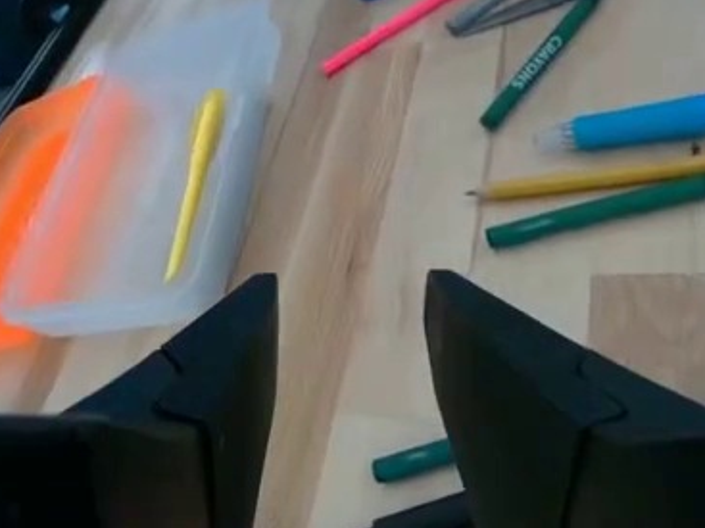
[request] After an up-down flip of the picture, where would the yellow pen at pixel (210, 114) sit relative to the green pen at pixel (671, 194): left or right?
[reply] Left.
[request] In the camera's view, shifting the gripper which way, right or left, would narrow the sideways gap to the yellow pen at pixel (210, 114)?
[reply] Left.
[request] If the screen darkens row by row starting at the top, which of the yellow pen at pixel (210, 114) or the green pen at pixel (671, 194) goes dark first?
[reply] The yellow pen.
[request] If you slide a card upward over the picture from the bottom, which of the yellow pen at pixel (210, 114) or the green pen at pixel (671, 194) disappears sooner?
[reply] The green pen.
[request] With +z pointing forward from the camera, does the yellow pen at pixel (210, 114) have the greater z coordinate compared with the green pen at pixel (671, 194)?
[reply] Yes.
